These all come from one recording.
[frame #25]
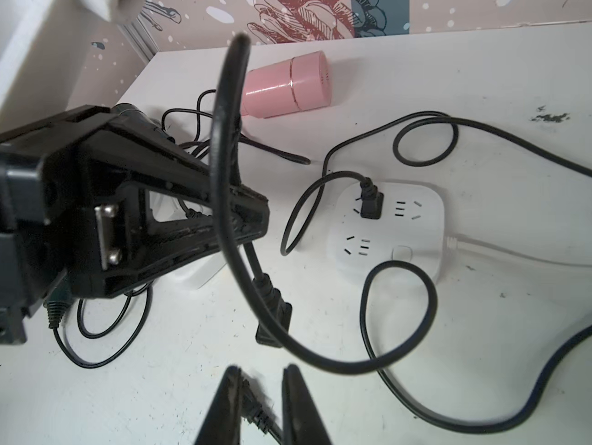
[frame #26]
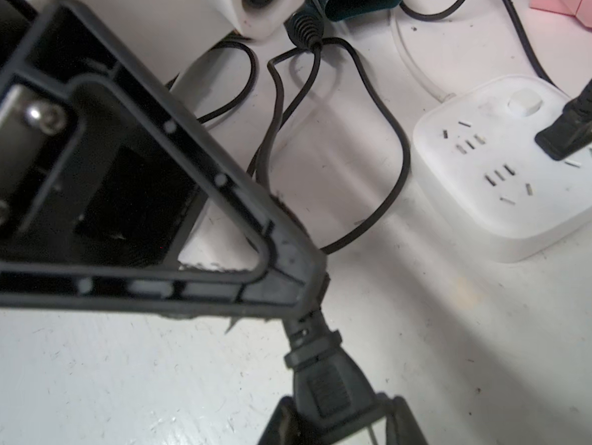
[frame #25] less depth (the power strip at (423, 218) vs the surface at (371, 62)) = The power strip at (423, 218)
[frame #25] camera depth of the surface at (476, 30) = 0.425m
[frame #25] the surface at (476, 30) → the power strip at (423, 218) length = 0.294m
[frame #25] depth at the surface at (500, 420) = 0.242m
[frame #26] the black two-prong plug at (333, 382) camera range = 0.087m
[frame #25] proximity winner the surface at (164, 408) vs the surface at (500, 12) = The surface at (164, 408)
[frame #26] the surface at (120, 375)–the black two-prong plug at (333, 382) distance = 0.163m
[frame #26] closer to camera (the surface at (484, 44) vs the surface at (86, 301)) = The surface at (86, 301)
